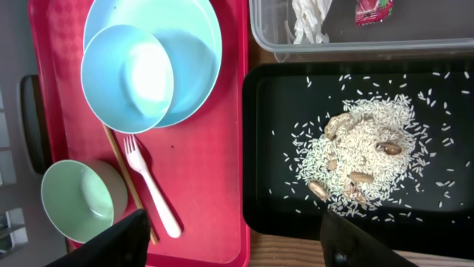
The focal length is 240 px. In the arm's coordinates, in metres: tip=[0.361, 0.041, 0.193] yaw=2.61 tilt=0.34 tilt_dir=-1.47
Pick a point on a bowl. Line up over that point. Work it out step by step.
Bowl: pixel (127, 80)
Where the gripper would land: (269, 136)
Error right in the image ≈ -0.185 m
Error up in the image ≈ 0.068 m
Image right, in the arm's axes = (cos(yaw), sin(yaw)) = (cos(2.61), sin(2.61)) = (-0.862, 0.507)
Image up, in the arm's axes = (-sin(yaw), cos(yaw)) = (-0.507, -0.862)
Move = error right × image right + error up × image up = -0.185 × (-0.862, 0.507) + 0.068 × (-0.507, -0.862) = (0.125, -0.152) m
Target = tip + move = (0.361, 0.041) + (0.125, -0.152) = (0.486, -0.111) m
Length of the move = √(0.125² + (-0.152)²) = 0.197 m
Lined up before moving (within 0.02 m)? 0.197 ≥ 0.02, so no
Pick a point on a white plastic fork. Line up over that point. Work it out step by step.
White plastic fork: pixel (135, 159)
Where the gripper would land: (269, 136)
Error right in the image ≈ -0.179 m
Error up in the image ≈ -0.038 m
Image right, in the arm's axes = (cos(yaw), sin(yaw)) = (cos(2.61), sin(2.61)) = (-0.862, 0.507)
Image up, in the arm's axes = (-sin(yaw), cos(yaw)) = (-0.507, -0.862)
Move = error right × image right + error up × image up = -0.179 × (-0.862, 0.507) + (-0.038) × (-0.507, -0.862) = (0.174, -0.058) m
Target = tip + move = (0.361, 0.041) + (0.174, -0.058) = (0.535, -0.017) m
Length of the move = √(0.174² + (-0.058)²) = 0.183 m
Lined up before moving (within 0.02 m)? 0.183 ≥ 0.02, so no
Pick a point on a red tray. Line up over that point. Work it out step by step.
Red tray: pixel (195, 162)
Where the gripper would land: (269, 136)
Error right in the image ≈ -0.096 m
Error up in the image ≈ -0.039 m
Image right, in the arm's axes = (cos(yaw), sin(yaw)) = (cos(2.61), sin(2.61)) = (-0.862, 0.507)
Image up, in the arm's axes = (-sin(yaw), cos(yaw)) = (-0.507, -0.862)
Move = error right × image right + error up × image up = -0.096 × (-0.862, 0.507) + (-0.039) × (-0.507, -0.862) = (0.103, -0.015) m
Target = tip + move = (0.361, 0.041) + (0.103, -0.015) = (0.464, 0.026) m
Length of the move = √(0.103² + (-0.015)²) = 0.104 m
Lined up before moving (within 0.02 m)? 0.104 ≥ 0.02, so no
